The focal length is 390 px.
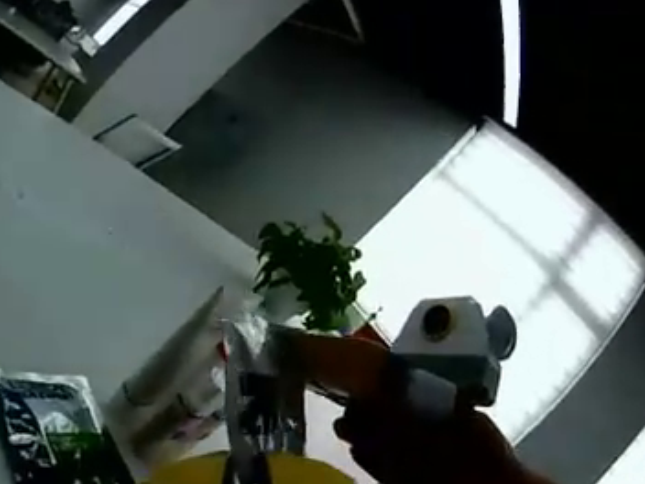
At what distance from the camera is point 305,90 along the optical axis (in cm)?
341.2

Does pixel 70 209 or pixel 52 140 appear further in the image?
pixel 52 140

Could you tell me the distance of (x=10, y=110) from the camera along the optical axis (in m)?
0.623

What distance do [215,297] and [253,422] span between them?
0.190 m

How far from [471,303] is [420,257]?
8.233ft

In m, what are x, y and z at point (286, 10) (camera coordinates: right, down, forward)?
(-0.208, -2.007, 2.911)

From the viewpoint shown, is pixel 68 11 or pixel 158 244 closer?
pixel 158 244

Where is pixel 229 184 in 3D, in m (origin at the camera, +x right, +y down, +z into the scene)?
(-0.792, -0.510, 3.273)

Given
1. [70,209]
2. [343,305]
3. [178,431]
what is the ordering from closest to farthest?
[178,431] → [70,209] → [343,305]

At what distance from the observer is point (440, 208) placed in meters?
2.763

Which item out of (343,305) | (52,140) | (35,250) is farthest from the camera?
(343,305)

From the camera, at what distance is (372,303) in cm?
269.3

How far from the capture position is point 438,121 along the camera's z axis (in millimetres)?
2979

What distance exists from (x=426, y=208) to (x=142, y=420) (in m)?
2.693

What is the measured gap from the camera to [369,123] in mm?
3136

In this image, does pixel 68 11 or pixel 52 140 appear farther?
pixel 68 11

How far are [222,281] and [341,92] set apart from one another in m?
2.753

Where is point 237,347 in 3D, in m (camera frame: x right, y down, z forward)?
(-0.033, 0.042, 0.146)

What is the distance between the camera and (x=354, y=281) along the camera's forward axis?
127.1cm

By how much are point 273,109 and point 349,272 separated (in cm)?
260.6

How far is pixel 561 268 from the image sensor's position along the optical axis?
91.50 inches

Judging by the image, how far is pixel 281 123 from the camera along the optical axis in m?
3.336

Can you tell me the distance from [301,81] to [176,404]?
3581 millimetres
